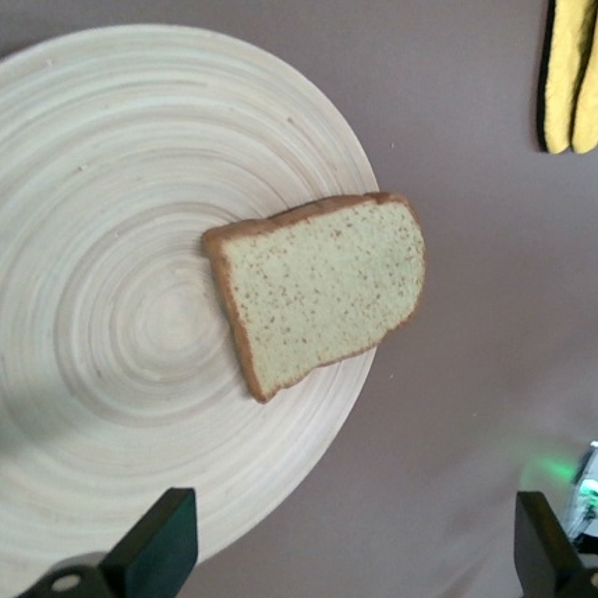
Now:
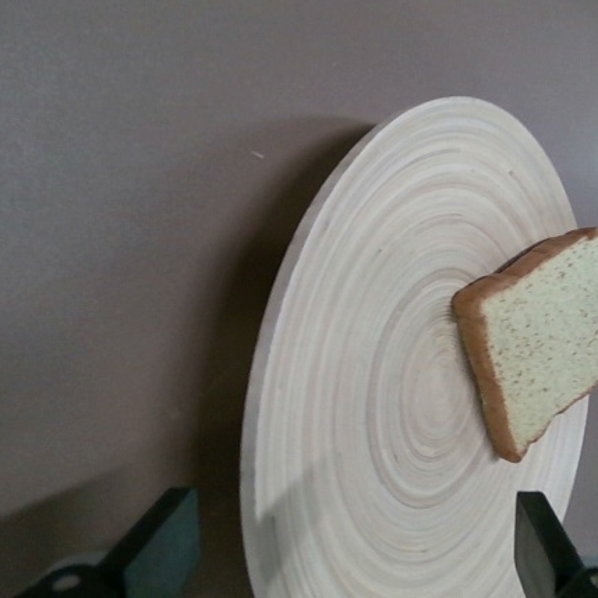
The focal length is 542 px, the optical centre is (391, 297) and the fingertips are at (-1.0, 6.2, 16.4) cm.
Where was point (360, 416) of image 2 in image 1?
[43, 326]
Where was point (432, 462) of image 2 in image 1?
[156, 386]
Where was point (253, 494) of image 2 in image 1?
out of view
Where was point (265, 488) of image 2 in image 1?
out of view
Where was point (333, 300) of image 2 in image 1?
out of view
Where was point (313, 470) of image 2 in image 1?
out of view
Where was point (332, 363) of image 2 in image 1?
out of view
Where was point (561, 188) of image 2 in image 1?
[358, 147]
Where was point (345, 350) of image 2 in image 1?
[17, 259]
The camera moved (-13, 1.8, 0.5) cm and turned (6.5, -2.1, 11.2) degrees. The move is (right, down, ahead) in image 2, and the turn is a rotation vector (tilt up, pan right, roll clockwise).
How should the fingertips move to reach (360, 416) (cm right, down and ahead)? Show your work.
Same point in image 1: (43, 326)
Lens distortion: small
With the camera's turn undone = (43, 326) rotated by (-6.5, 2.1, -11.2) degrees = (82, 452)
Shift in x = 82 − 360 = -278 px
Pixels from centre = 82 − 391 = -309 px
Depth = (focal length × move right − pixels from centre × move ahead) ÷ shift = (542 × (-13) − (-309) × 0.5) ÷ (-278) = (-7046 − (-154.5)) ÷ (-278) = -6891.5 ÷ (-278) = 24.8 cm
Right of the camera = (x − centre x) × depth ÷ focal length = (360 − 391) × 24.8 ÷ 542 = -1.4 cm
Down from the camera = (y − centre y) × depth ÷ focal length = (416 − 297) × 24.8 ÷ 542 = 5.4 cm
Offset = (right, down, depth) − fingertips = (-1.4, 5.4, 24.8) − (-1.0, 6.2, 16.4) = (-0.4, -0.8, 8.4) cm
Between the fingers? no
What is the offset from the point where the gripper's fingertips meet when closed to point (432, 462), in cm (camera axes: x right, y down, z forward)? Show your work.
Same point in image 1: (156, 386)
Lens distortion: small
With the camera's turn undone = (156, 386) rotated by (-6.5, 2.1, -11.2) degrees = (200, 492)
Shift in x = 200 − 432 = -232 px
Pixels from centre = 200 − 391 = -191 px
Depth = (focal length × move right − pixels from centre × move ahead) ÷ shift = (542 × (-13) − (-191) × 0.5) ÷ (-232) = (-7046 − (-95.5)) ÷ (-232) = -6950.5 ÷ (-232) = 30.0 cm
Right of the camera = (x − centre x) × depth ÷ focal length = (432 − 391) × 30.0 ÷ 542 = 2.3 cm
Down from the camera = (y − centre y) × depth ÷ focal length = (462 − 297) × 30.0 ÷ 542 = 9.1 cm
Offset = (right, down, depth) − fingertips = (2.3, 9.1, 30.0) − (-1.0, 6.2, 16.4) = (3.3, 2.9, 13.6) cm
Between the fingers? no
